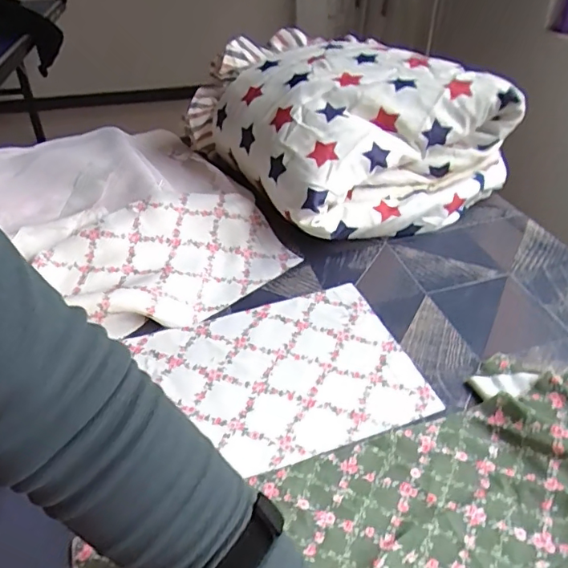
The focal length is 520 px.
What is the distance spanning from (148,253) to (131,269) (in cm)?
3.6

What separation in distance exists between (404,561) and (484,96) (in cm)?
60.6

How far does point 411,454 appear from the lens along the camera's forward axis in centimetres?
47.9

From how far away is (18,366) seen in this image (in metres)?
0.23

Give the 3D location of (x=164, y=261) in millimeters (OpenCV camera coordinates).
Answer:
(-162, -31, 699)

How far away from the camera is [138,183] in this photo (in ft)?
2.58

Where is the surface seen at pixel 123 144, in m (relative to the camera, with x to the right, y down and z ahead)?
(-0.294, -0.256, 0.946)

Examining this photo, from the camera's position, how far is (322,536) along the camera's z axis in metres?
0.42

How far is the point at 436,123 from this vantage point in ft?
2.36

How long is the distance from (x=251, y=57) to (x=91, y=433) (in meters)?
0.74

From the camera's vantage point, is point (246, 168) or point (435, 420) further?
point (246, 168)

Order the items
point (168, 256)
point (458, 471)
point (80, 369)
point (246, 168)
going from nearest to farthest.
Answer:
point (80, 369)
point (458, 471)
point (168, 256)
point (246, 168)

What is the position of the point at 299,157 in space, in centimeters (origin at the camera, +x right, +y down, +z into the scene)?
(2.1, -17.0, 69.6)

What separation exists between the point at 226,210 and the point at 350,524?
46.5 cm

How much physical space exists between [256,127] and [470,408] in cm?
48.4

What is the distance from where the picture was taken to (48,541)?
0.43 m

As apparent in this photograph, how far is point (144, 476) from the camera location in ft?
0.88

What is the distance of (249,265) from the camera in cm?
72.5

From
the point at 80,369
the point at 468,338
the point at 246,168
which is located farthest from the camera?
the point at 246,168

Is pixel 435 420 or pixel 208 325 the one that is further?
pixel 208 325

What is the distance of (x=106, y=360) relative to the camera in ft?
0.89

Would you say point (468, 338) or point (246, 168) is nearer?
point (468, 338)

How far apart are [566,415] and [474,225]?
376 mm
